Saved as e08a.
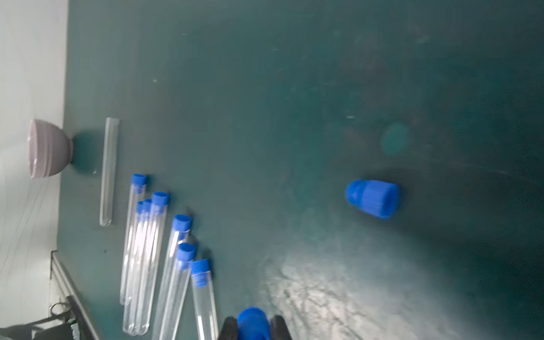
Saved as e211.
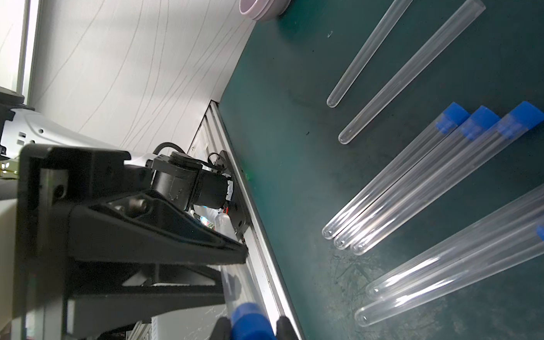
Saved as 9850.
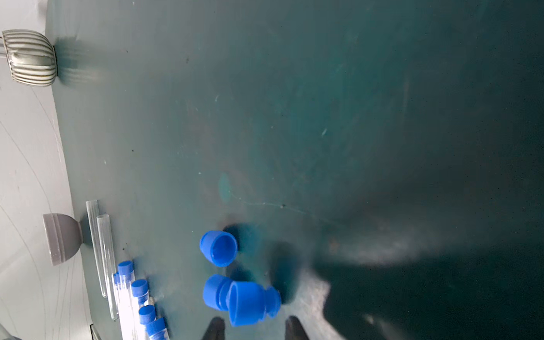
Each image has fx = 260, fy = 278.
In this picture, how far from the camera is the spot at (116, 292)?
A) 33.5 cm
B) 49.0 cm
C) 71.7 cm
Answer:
A) 33.5 cm
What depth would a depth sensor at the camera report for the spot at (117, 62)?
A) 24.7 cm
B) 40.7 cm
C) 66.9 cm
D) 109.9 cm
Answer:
A) 24.7 cm
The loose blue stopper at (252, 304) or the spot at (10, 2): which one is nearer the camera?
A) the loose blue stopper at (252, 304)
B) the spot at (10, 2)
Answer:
A) the loose blue stopper at (252, 304)
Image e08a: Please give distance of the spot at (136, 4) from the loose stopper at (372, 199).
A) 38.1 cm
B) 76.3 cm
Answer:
A) 38.1 cm
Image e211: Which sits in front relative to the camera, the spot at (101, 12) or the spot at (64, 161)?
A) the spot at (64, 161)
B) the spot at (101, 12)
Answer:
A) the spot at (64, 161)
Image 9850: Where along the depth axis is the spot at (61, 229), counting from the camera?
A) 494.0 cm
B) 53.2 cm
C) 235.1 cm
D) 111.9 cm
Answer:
B) 53.2 cm
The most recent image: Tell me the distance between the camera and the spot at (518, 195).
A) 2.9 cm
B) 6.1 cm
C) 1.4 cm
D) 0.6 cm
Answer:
B) 6.1 cm
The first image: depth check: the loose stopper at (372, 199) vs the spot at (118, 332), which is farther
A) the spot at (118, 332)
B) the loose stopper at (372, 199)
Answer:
A) the spot at (118, 332)
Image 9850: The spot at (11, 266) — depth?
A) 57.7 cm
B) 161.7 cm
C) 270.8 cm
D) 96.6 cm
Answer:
A) 57.7 cm
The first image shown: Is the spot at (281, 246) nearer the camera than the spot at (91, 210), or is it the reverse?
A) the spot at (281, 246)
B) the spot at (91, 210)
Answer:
A) the spot at (281, 246)
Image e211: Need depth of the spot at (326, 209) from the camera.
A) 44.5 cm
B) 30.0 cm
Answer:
B) 30.0 cm
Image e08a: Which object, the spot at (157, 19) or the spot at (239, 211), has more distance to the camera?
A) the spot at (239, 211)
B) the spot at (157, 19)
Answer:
B) the spot at (157, 19)
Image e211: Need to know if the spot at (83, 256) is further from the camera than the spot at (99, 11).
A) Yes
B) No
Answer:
B) No
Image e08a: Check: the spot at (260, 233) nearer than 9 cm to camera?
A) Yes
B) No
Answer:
B) No
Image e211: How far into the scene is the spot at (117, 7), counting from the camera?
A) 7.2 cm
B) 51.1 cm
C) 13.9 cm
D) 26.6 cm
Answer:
B) 51.1 cm
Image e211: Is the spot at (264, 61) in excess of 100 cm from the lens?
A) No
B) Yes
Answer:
A) No
